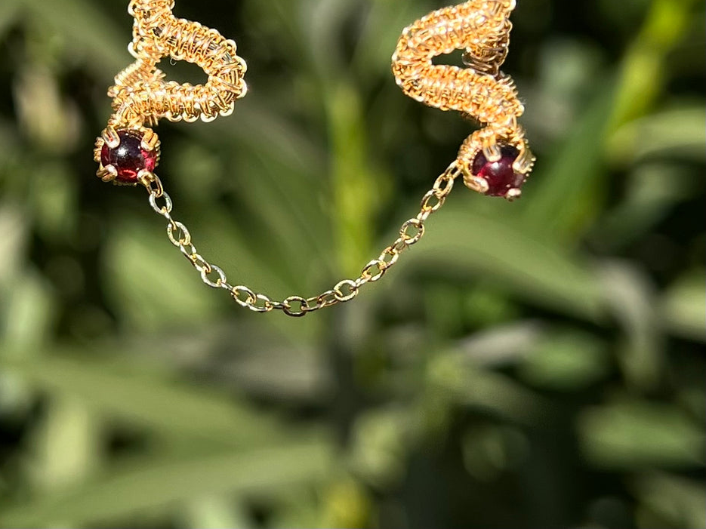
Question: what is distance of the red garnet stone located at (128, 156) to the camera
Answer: About 13.9 cm.

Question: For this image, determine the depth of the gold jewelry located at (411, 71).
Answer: About 13.6 cm.

